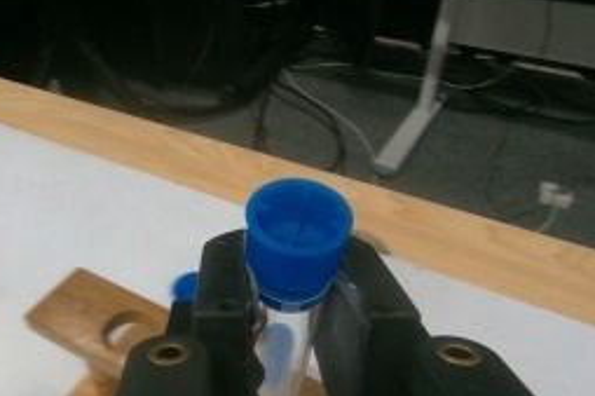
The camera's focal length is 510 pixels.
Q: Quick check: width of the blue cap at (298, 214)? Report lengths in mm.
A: The blue cap at (298, 214): about 13 millimeters.
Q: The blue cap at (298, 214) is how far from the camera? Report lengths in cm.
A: It's about 7.2 centimeters away.
